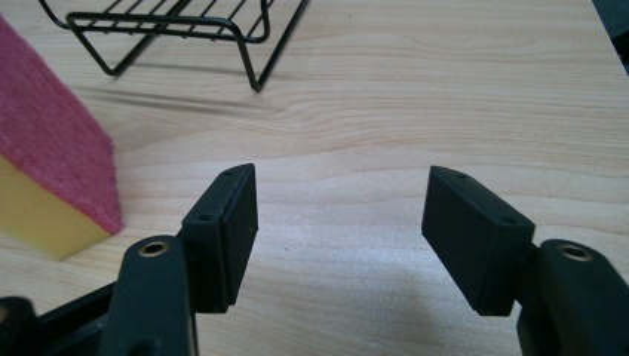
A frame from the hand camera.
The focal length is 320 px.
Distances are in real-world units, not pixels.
The distance of the point at (27,83) from the point at (336,273) is about 5.4 inches.
The depth of the point at (560,22) is 7.9 inches.
The real-world distance between the point at (427,284) and the point at (147,252) is approximately 3.8 inches.
The camera depth at the point at (125,287) is 2.2 inches.
In this image, the depth of the point at (27,83) is roughly 4.7 inches.
